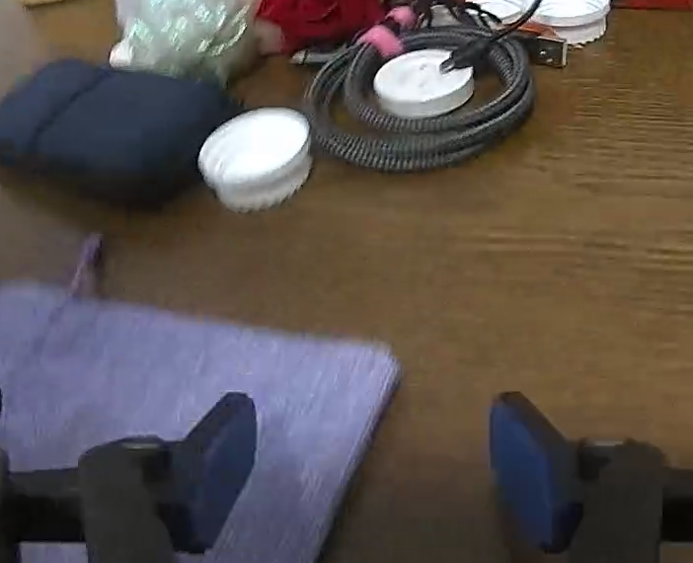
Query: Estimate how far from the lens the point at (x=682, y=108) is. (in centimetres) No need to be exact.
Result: around 25 cm
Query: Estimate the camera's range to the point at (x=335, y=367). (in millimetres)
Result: around 196 mm
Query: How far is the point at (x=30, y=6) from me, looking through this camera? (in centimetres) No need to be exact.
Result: around 51 cm
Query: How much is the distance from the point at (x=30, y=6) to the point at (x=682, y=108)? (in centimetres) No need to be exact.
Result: around 48 cm
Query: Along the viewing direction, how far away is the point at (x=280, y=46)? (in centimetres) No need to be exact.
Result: around 33 cm
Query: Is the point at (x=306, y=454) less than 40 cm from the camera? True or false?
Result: true
